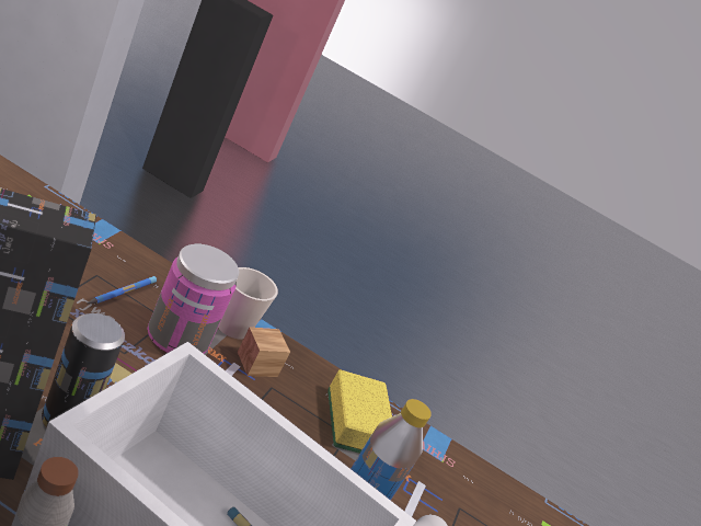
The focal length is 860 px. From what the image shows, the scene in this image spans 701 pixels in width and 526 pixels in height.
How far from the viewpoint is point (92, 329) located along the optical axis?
0.845 m

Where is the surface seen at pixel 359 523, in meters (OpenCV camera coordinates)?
(0.009, 0.259, 0.859)

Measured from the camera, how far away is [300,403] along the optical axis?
1.106 metres

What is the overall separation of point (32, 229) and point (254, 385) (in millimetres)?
475

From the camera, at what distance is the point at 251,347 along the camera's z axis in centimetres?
110.5

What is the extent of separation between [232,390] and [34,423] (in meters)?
0.213

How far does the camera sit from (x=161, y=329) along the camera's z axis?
1057mm

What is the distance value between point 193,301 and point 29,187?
383 millimetres

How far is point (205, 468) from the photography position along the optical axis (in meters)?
0.936

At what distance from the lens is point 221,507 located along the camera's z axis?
907mm

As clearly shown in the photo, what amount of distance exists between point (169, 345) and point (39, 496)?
381mm

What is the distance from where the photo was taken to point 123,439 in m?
0.886

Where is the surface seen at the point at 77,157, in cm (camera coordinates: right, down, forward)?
(-67.1, -25.9, 209.5)

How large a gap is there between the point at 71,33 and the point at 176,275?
3.765ft

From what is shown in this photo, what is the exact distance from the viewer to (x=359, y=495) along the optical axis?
0.850m

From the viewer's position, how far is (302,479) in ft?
2.878

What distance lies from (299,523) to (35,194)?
64.1 centimetres

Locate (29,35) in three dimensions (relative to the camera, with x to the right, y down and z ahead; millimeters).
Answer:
(-749, -530, 1987)
